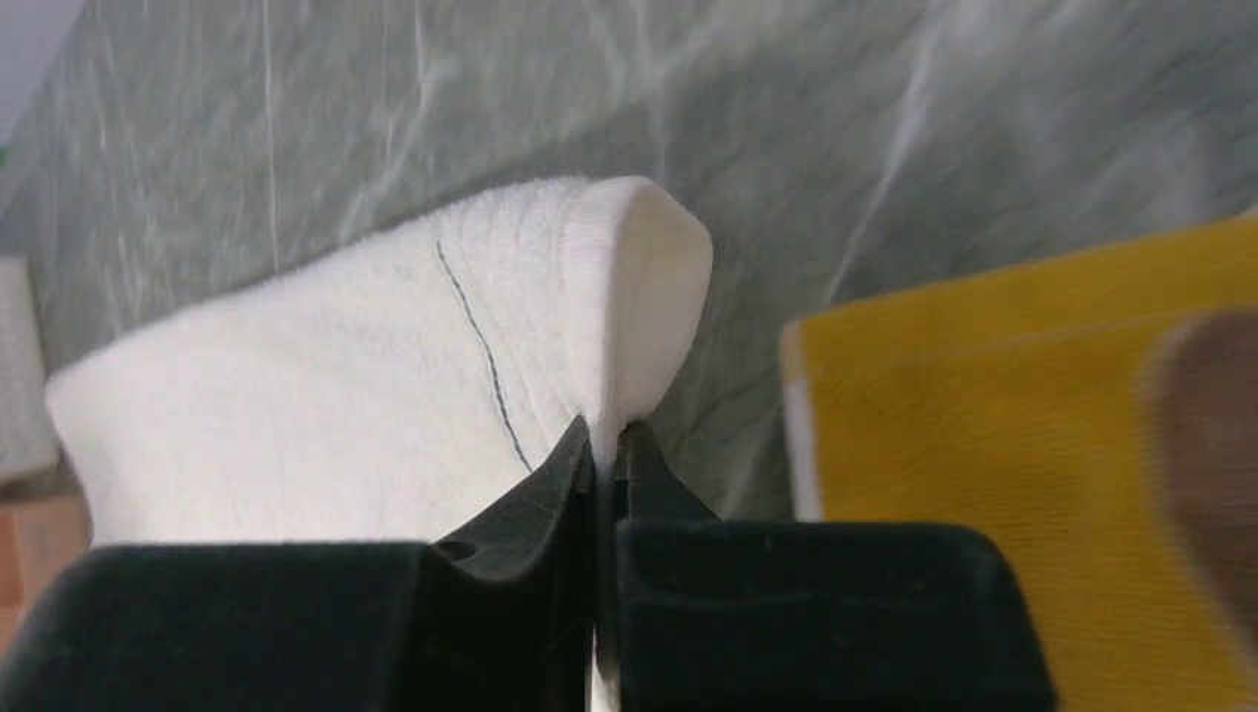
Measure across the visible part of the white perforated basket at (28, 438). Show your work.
Real span: about 17.5 cm
Opposite edges: (28, 278), (28, 473)
Apparent span = 473 - 278 = 195 px
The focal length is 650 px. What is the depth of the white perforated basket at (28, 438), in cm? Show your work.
Distance from the camera = focal length * real span / apparent span = 650 * 17.5 / 195 = 58.3 cm
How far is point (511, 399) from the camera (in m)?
0.217
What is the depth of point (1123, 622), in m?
0.105
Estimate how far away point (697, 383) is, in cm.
17.4
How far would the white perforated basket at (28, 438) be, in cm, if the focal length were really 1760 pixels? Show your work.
Distance from the camera = focal length * real span / apparent span = 1760 * 17.5 / 195 = 157.9 cm
